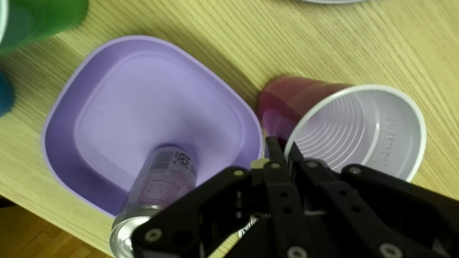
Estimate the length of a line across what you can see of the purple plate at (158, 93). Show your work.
Real size ≈ 18.0 cm
Edge pixels: (43, 154), (228, 86)
Apparent size = √((228 − 43)² + (154 − 86)²) = 197 px
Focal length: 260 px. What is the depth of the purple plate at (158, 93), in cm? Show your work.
Distance from the camera = focal length × real size ÷ apparent size = 260 × 18.0 ÷ 197 = 23.8 cm
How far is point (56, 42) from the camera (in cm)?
23.7
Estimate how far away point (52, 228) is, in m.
1.206
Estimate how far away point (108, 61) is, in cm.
23.4
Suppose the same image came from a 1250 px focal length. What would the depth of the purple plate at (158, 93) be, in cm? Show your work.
Distance from the camera = focal length × real size ÷ apparent size = 1250 × 18.0 ÷ 197 = 114.2 cm
